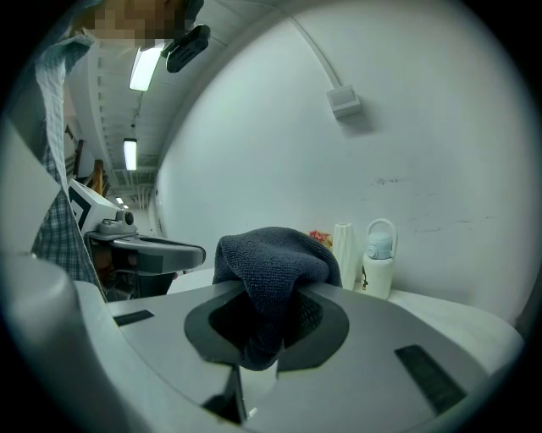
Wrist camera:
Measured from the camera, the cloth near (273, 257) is 7.8 centimeters away.
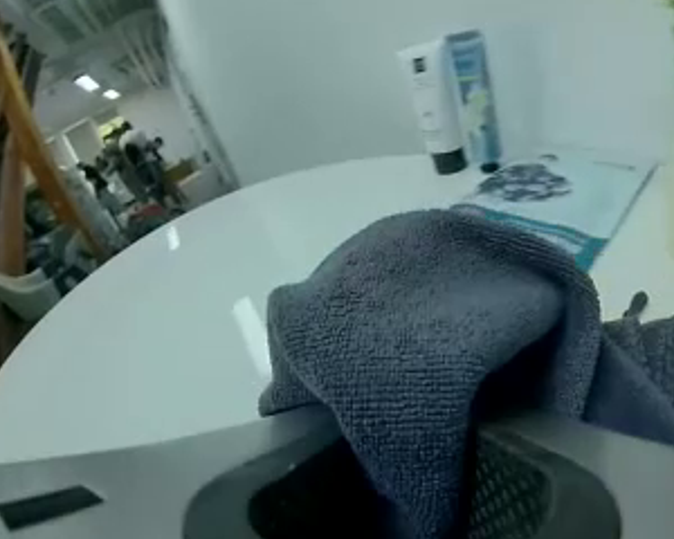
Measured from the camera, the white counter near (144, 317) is 30.9 centimeters away.
